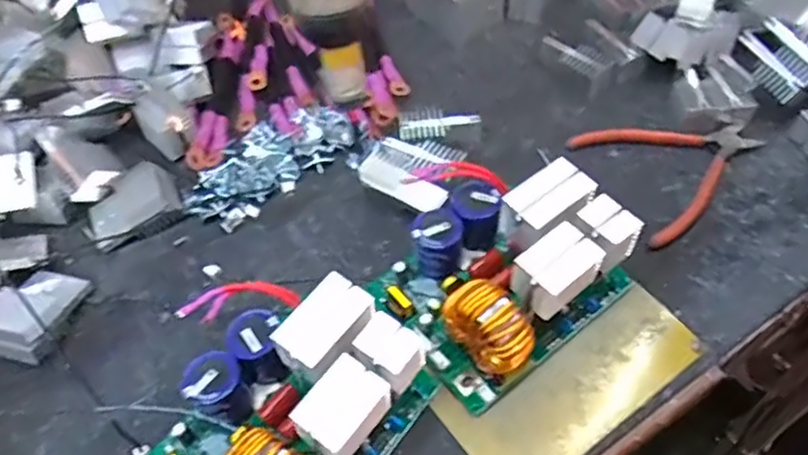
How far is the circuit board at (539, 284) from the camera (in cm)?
42.8
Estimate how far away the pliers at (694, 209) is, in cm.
50.8
